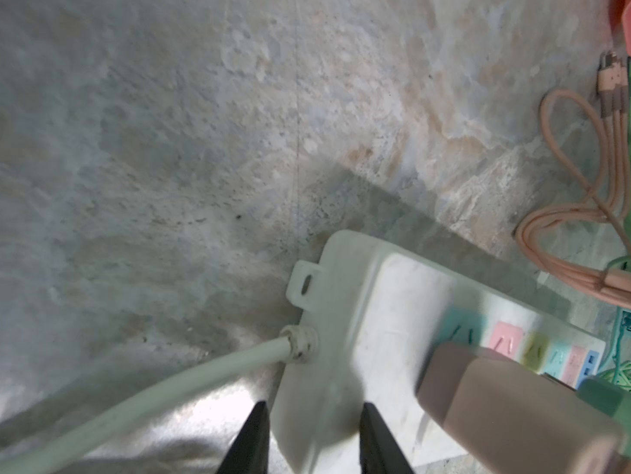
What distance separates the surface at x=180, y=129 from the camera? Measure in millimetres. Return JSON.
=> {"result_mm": 80}
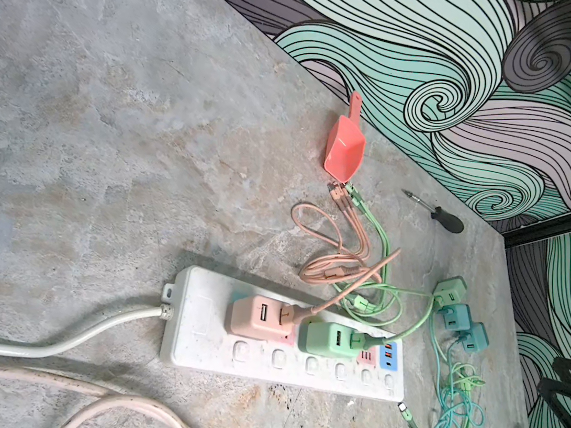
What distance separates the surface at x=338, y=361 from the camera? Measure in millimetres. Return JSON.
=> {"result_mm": 365}
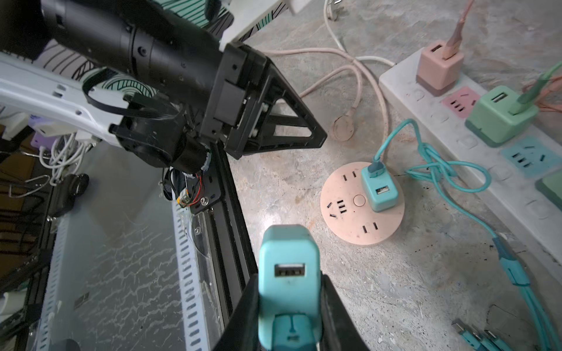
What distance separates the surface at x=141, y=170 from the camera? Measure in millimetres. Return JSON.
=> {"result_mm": 476}
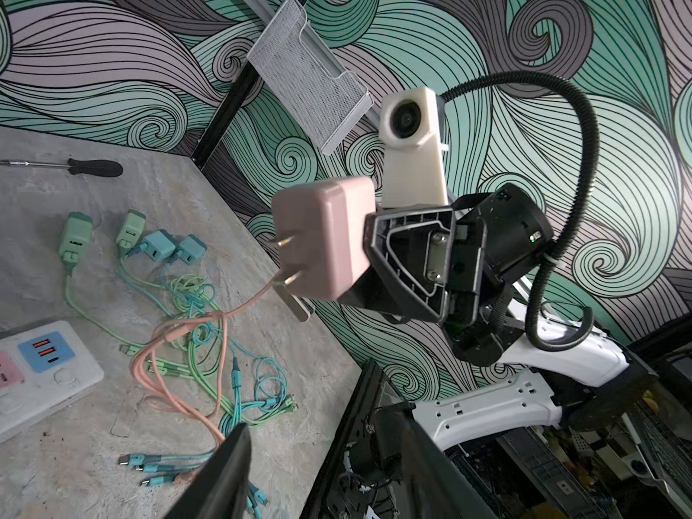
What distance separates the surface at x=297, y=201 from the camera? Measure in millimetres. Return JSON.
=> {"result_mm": 105}
